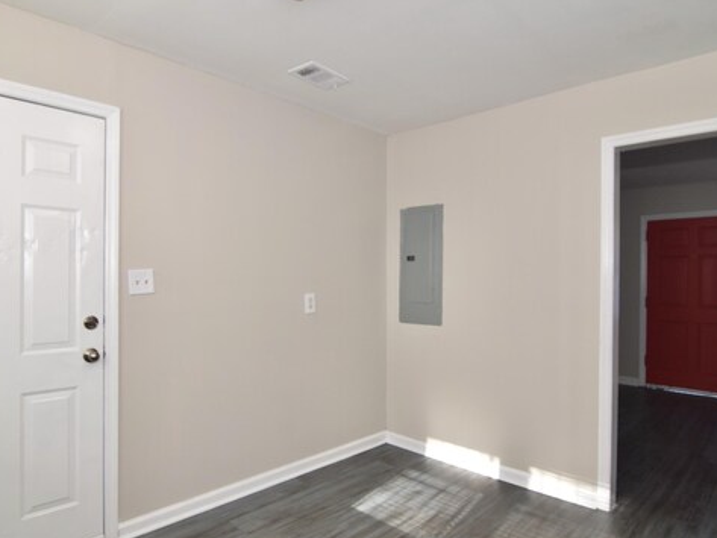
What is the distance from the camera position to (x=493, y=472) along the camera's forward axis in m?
3.33

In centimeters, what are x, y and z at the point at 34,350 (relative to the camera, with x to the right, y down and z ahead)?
(-154, 39, 220)

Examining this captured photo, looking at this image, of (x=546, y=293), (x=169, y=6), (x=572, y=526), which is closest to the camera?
(x=169, y=6)

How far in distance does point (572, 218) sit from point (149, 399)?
9.07 ft

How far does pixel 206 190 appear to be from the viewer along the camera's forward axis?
9.27 feet

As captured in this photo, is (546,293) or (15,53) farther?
(546,293)

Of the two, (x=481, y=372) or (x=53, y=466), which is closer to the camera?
(x=53, y=466)

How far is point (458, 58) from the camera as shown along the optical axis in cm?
264

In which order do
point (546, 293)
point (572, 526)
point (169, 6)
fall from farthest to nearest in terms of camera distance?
point (546, 293) → point (572, 526) → point (169, 6)

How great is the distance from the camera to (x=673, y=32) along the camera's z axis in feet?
7.81

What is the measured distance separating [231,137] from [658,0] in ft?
7.48

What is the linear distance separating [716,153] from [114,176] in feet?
16.9

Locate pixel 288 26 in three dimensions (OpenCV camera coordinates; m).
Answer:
(-0.34, -1.17, 2.31)

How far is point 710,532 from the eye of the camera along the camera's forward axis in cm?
261

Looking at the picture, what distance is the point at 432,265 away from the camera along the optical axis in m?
3.75

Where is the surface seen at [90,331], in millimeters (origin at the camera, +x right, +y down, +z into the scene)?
(-1360, 317, 2357)

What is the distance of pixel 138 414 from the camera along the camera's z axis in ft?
8.24

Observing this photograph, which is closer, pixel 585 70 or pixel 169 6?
pixel 169 6

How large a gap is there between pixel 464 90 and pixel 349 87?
0.74 meters

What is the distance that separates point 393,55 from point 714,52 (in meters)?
1.70

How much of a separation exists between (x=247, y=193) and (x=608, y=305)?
2336 mm

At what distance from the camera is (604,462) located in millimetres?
2866

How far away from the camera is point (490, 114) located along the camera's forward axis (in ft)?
11.3
